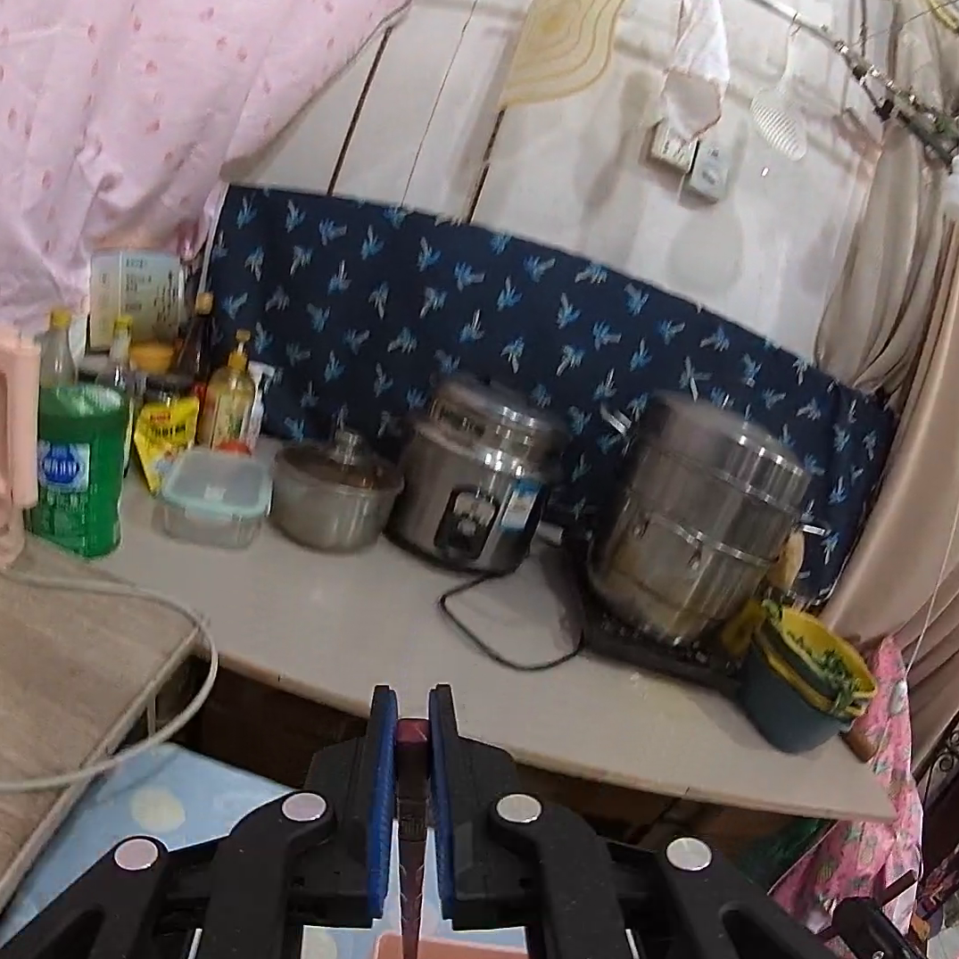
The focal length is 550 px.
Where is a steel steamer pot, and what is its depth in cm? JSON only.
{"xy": [697, 533], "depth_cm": 63.6}
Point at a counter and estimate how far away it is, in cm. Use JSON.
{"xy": [590, 693], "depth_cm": 65.0}
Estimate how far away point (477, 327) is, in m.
0.910
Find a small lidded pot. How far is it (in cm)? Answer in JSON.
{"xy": [331, 497], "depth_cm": 72.2}
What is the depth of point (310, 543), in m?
0.761
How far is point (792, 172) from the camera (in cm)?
74.7
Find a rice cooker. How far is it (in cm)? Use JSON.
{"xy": [474, 488], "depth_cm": 74.4}
